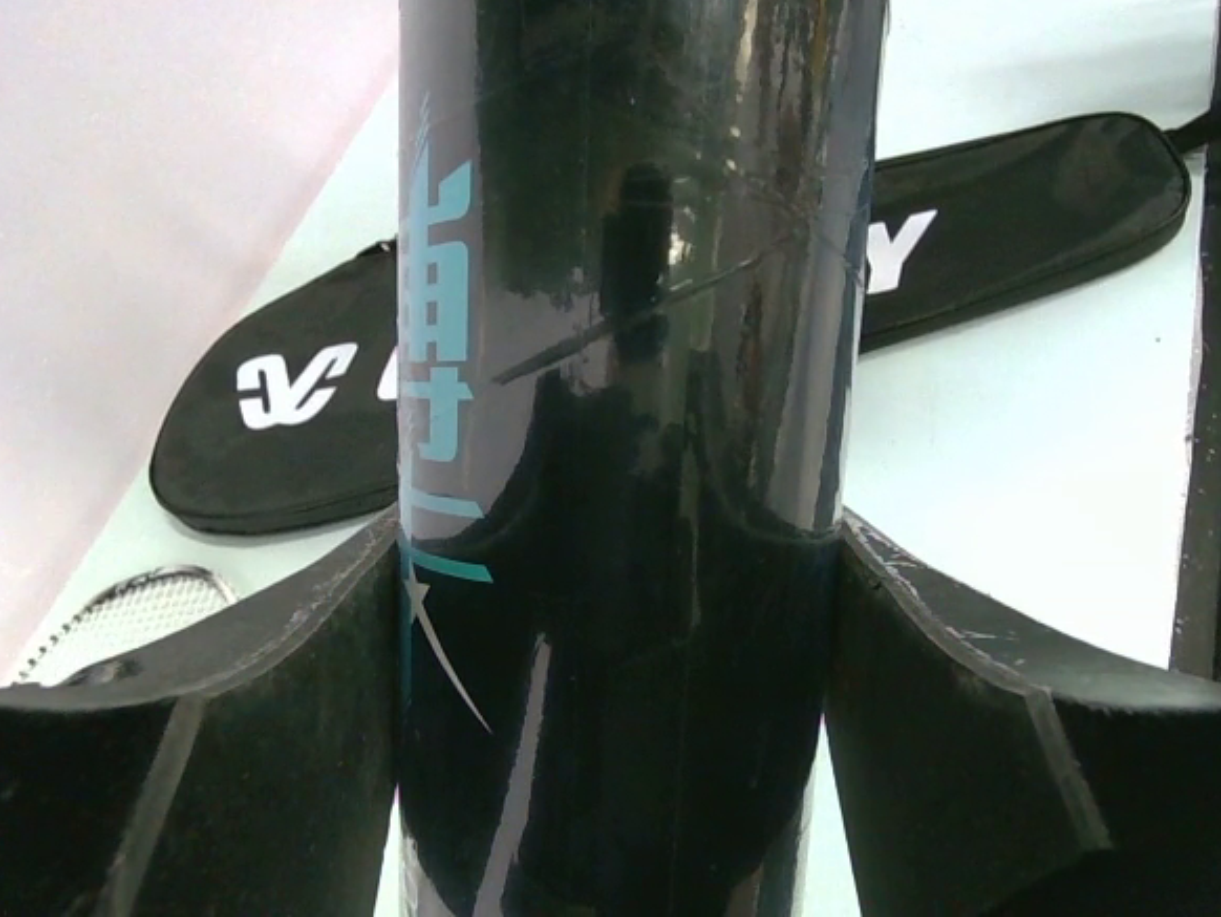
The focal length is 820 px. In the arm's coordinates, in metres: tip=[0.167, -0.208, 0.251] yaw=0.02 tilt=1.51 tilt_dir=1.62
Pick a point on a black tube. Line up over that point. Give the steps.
Black tube: pixel (640, 87)
Spot straight below the gripper: (622, 516)
Error right in the image ≈ 0.035 m
Error up in the image ≈ 0.011 m
Image right, in the arm's axes = (cos(yaw), sin(yaw)) = (cos(0.02), sin(0.02)) = (1.000, 0.020)
Image up, in the arm's axes = (-sin(yaw), cos(yaw)) = (-0.020, 1.000)
Move = error right × image right + error up × image up = 0.035 × (1.000, 0.020) + 0.011 × (-0.020, 1.000) = (0.035, 0.012) m
New position = tip + move = (0.167, -0.208) + (0.035, 0.012) = (0.202, -0.196) m
Length of the move = √(0.035² + 0.012²) = 0.037 m
Lined up already (within 0.02 m)? 0.037 ≥ 0.02, so no
